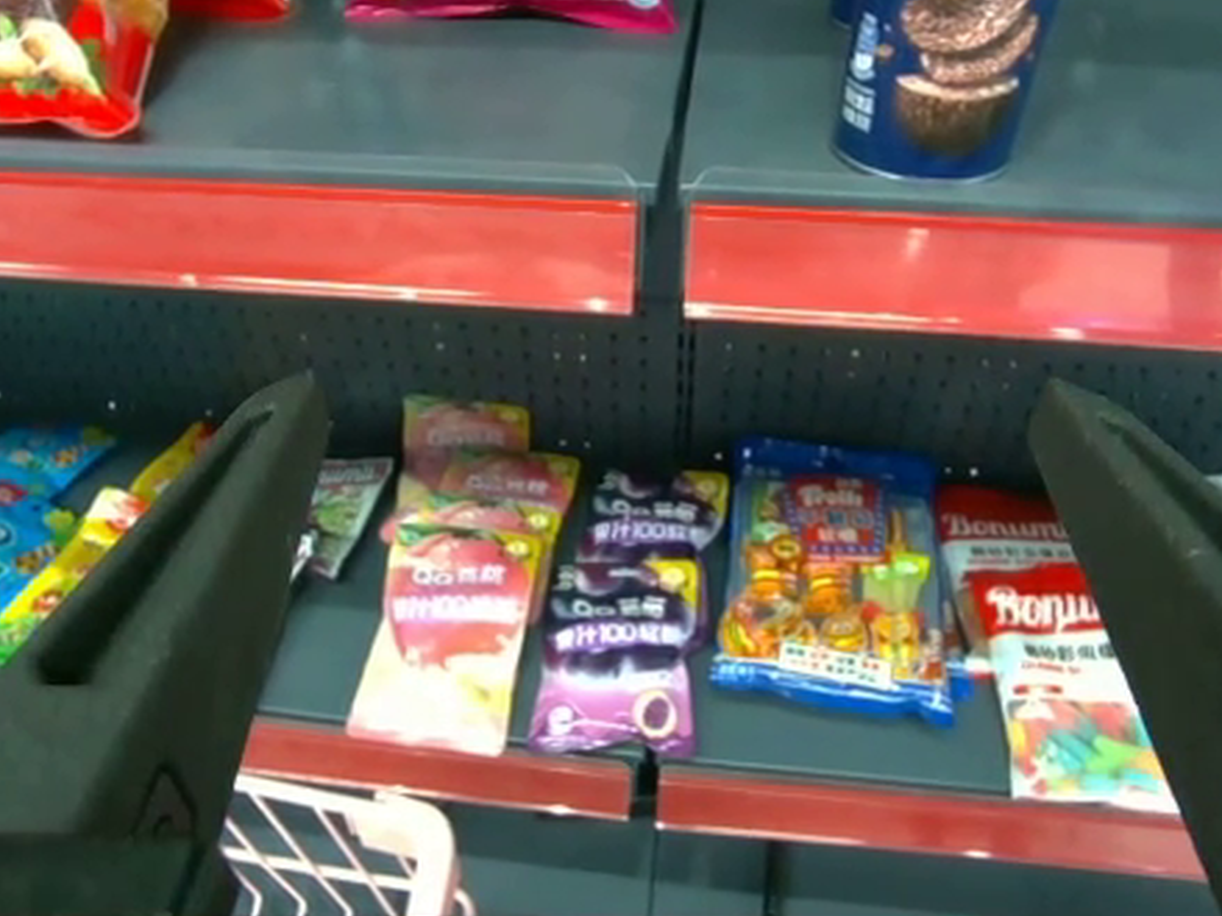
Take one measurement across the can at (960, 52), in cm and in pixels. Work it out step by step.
Actual size ≈ 6.2 cm
Opposite edges: (853, 34), (1037, 65)
Apparent size = √((1037 − 853)² + (65 − 34)²) = 187 px
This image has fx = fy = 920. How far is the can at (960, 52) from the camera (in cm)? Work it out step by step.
Depth = focal length × actual size / apparent size = 920 × 6.2 / 187 = 30.5 cm
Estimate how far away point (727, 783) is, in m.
0.590
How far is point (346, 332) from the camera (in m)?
0.759
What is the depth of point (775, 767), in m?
0.589
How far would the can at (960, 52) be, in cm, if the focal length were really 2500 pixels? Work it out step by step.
Depth = focal length × actual size / apparent size = 2500 × 6.2 / 187 = 82.9 cm
